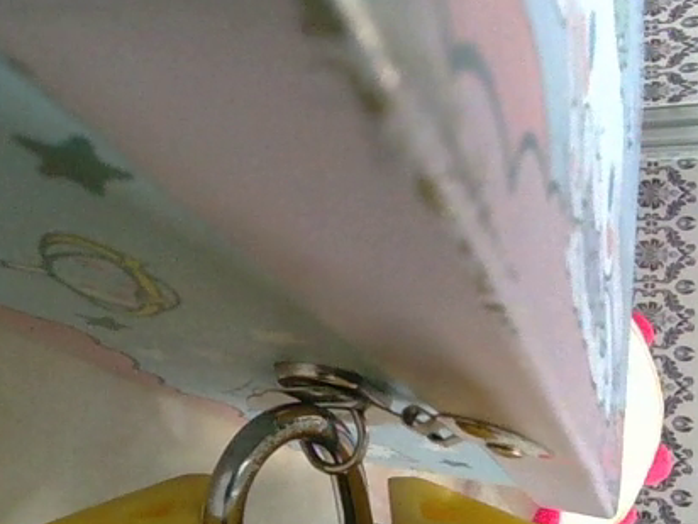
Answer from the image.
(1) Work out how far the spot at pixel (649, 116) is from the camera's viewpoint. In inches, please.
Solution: It's 25 in away.
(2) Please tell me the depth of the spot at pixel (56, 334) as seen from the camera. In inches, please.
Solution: 4 in.
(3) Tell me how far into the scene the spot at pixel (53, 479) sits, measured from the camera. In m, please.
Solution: It's 0.10 m away.
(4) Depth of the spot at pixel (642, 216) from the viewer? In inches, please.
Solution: The spot at pixel (642, 216) sits about 26 in away.
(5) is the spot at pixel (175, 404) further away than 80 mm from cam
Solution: Yes
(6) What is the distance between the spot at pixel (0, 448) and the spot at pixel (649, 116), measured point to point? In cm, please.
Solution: My estimate is 66 cm.
